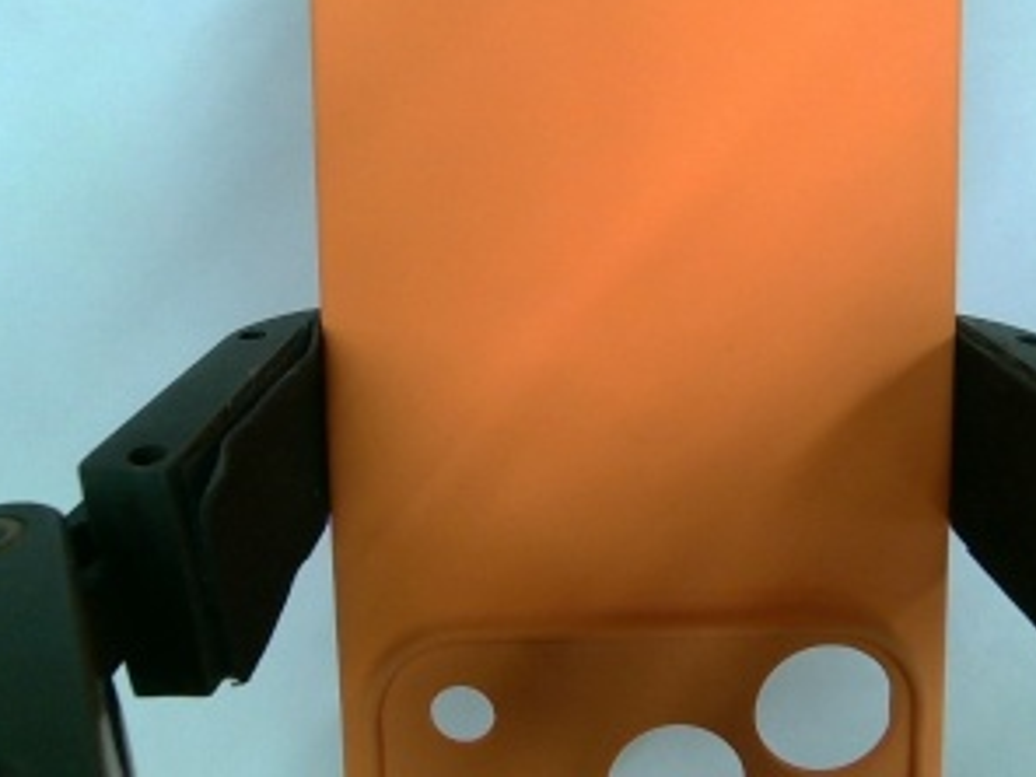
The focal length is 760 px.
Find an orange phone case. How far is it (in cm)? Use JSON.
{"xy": [638, 120], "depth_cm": 8.4}
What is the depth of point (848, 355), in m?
0.086
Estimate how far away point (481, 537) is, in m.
0.088
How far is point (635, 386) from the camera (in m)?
0.086
